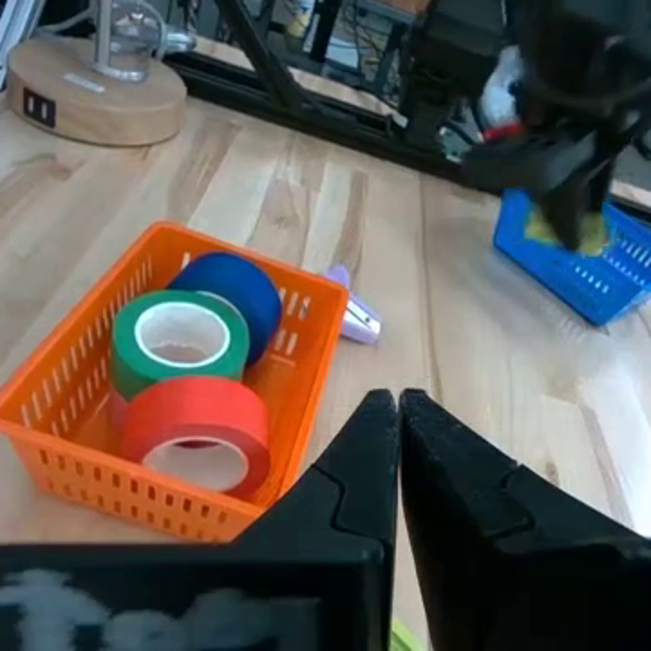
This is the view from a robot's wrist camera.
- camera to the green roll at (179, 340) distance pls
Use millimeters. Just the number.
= 271
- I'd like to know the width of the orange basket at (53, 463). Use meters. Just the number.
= 0.112
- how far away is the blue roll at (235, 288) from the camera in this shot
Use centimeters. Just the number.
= 29.5
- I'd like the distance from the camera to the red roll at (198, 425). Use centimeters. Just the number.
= 22.1
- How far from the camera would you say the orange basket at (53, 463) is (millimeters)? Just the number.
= 214
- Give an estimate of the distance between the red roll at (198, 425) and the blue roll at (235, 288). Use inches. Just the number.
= 3.7
